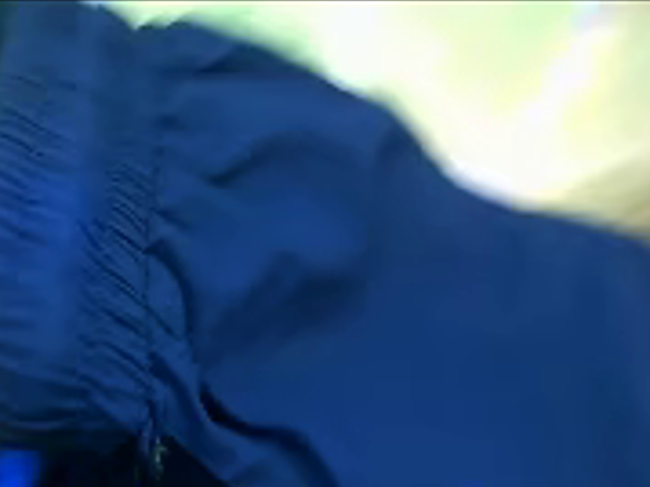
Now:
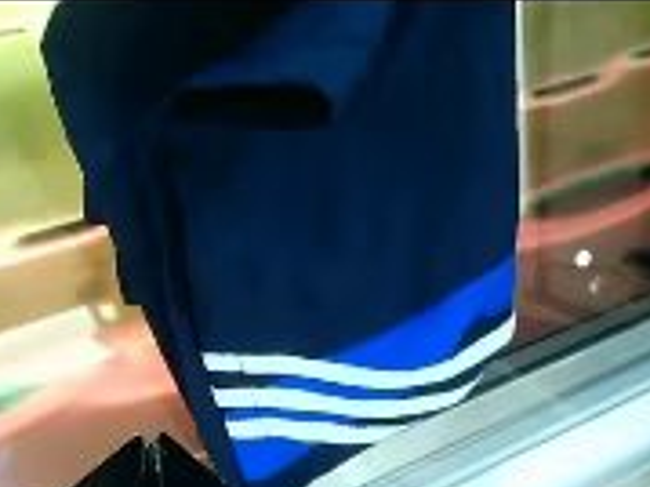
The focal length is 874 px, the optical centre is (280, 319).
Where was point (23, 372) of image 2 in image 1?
out of view
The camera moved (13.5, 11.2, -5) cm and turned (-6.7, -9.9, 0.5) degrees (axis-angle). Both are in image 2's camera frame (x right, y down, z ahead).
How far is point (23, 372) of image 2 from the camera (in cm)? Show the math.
In image 1: out of view, so can't triangulate
Depth by eye ≈ 39.8 cm
